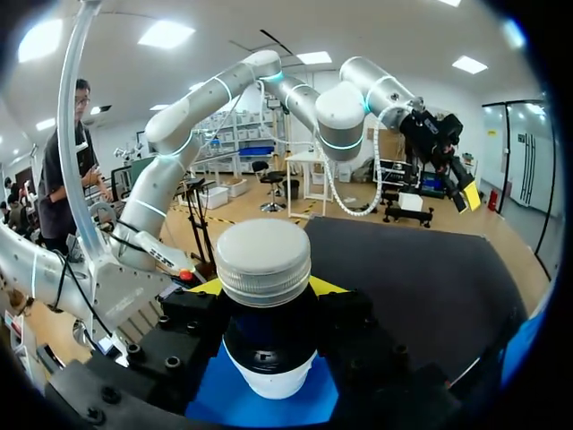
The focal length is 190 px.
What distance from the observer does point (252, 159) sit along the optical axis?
4392mm

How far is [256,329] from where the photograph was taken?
0.080m

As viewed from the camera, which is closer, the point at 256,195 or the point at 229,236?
the point at 229,236

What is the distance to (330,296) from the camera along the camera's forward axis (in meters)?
0.083

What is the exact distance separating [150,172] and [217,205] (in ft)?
7.913

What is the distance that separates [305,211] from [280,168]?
4.684 feet

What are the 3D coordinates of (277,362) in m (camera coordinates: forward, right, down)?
(0.077, 0.001, 0.082)

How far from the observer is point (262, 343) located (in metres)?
0.080

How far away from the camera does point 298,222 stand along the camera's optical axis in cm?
221.7

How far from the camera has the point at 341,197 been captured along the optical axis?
2.886 metres

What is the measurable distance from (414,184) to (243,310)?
2543 mm

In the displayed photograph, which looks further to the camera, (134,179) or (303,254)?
(134,179)

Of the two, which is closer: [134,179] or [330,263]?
[330,263]

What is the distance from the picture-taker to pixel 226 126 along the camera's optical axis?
4326mm

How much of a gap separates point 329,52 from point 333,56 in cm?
23.0

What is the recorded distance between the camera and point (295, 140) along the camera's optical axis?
13.338 feet

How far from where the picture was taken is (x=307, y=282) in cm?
8.6

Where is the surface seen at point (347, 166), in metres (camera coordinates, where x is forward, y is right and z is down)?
(3.632, 1.481, -0.888)

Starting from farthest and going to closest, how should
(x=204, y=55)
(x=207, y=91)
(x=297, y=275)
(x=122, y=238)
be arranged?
(x=204, y=55) > (x=207, y=91) > (x=122, y=238) > (x=297, y=275)

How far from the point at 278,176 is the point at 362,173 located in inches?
78.79

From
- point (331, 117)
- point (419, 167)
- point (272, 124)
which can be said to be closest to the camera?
point (331, 117)

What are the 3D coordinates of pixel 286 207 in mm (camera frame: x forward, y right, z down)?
(2622, 143, -28)

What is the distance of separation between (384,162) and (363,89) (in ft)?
10.632
